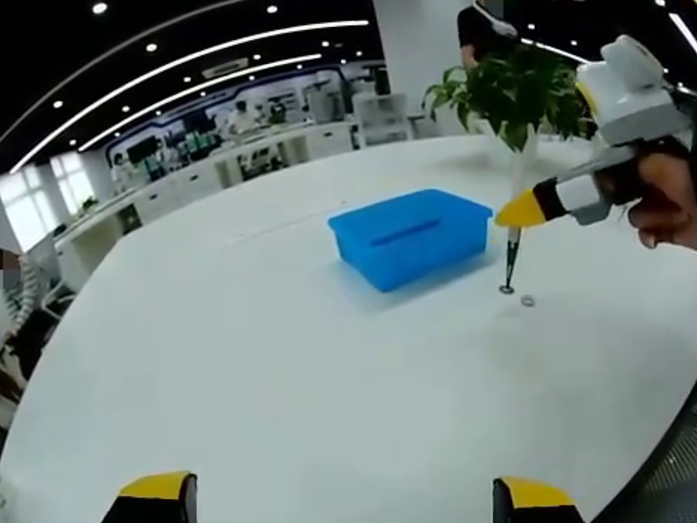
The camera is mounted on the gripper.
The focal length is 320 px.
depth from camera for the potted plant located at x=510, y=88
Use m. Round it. about 0.52 m
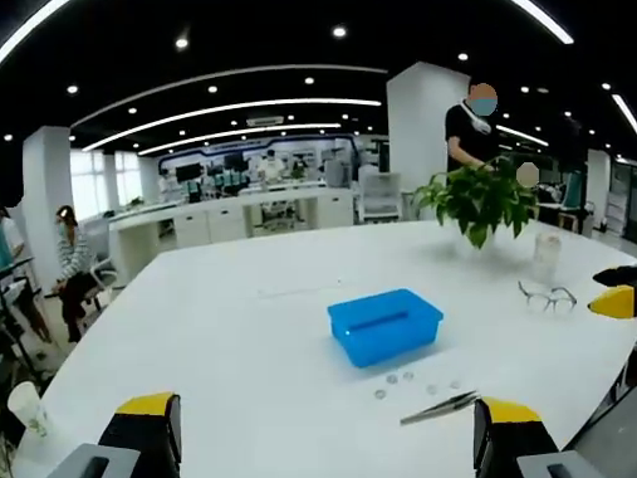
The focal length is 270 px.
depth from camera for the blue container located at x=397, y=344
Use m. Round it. about 0.37 m
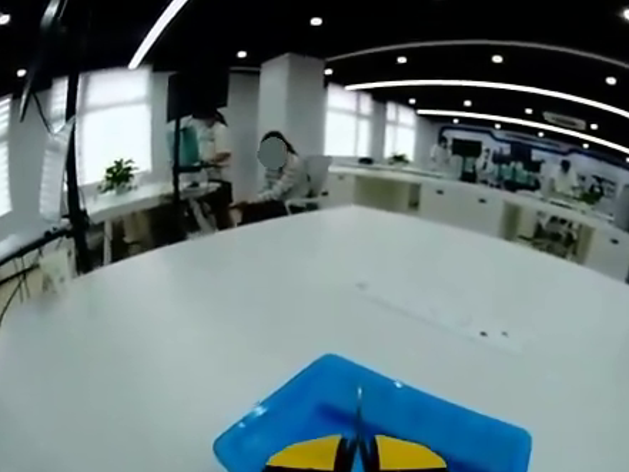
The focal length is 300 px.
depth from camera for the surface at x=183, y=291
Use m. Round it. about 0.45 m
